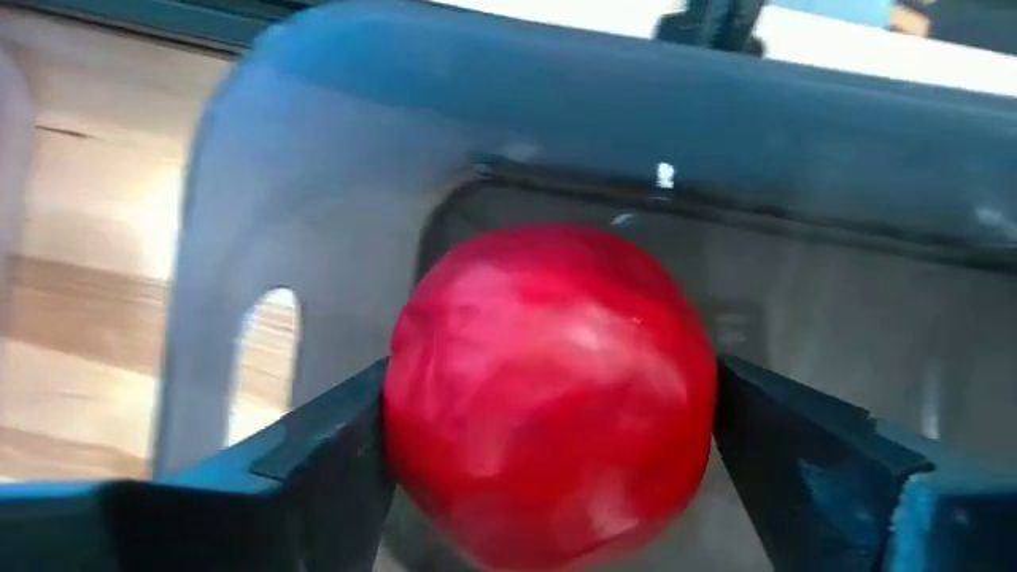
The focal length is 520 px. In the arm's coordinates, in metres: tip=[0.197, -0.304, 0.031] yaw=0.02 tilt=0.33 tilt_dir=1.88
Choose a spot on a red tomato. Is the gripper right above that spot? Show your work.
Red tomato: at (552, 380)
Going straight down, the gripper lands at: (567, 376)
Error right in the picture ≈ -0.002 m
Error up in the picture ≈ 0.005 m
Picture right, in the arm's axes = (cos(yaw), sin(yaw)) = (cos(0.02), sin(0.02)) = (1.000, 0.020)
Picture up, in the arm's axes = (-sin(yaw), cos(yaw)) = (-0.020, 1.000)
Move = error right · picture right + error up · picture up = -0.002 · (1.000, 0.020) + 0.005 · (-0.020, 1.000) = (-0.002, 0.005) m
Goal = tip + move = (0.197, -0.304) + (-0.002, 0.005) = (0.195, -0.299) m
Length of the move = √((-0.002)² + 0.005²) = 0.005 m
Lined up (within 0.02 m)? 0.005 < 0.02, so yes
